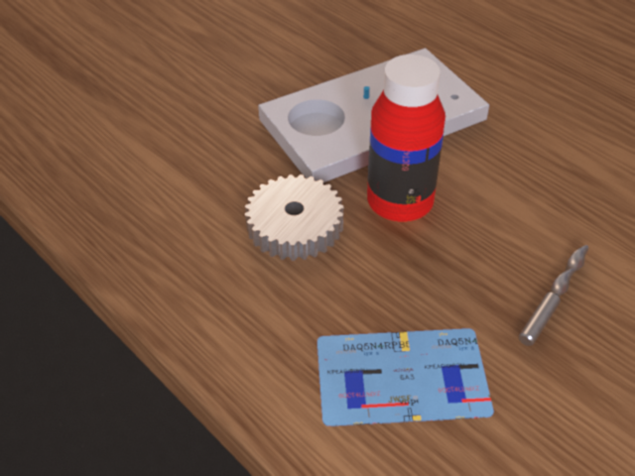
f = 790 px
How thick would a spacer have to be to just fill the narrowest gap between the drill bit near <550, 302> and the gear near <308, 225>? 120 millimeters
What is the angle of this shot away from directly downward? 43°
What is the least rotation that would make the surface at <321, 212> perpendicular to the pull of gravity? 0°
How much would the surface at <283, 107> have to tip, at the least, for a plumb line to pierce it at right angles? 0°
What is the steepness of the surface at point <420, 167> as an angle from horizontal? 90°
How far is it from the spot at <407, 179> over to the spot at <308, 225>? 64 millimeters
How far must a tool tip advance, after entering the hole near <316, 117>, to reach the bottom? 12 millimeters
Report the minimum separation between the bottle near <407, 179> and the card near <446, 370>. 83 millimeters
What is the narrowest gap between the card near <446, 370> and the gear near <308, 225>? 57 millimeters
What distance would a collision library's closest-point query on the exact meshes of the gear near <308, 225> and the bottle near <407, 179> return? 19 millimeters
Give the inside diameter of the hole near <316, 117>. 39 millimeters
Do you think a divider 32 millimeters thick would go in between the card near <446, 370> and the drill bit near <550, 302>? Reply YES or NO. NO
